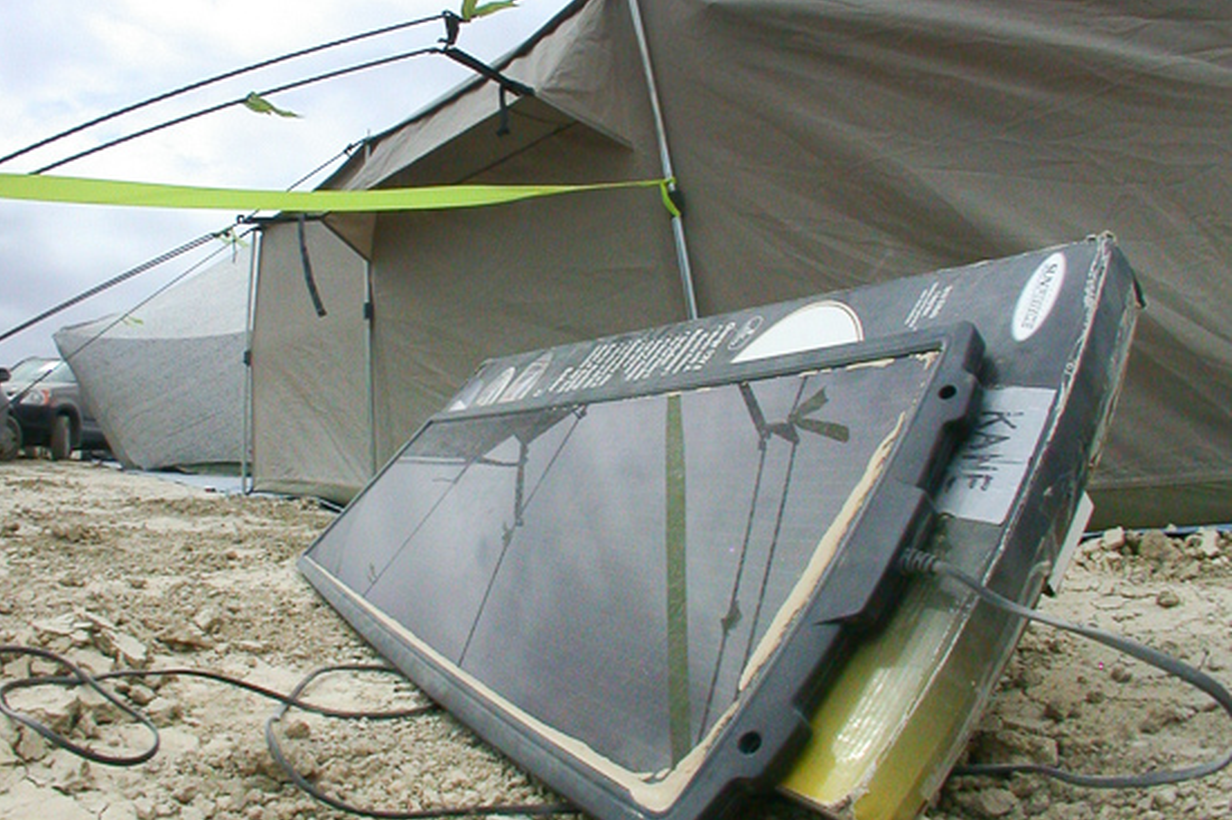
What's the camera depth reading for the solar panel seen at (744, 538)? around 915 mm
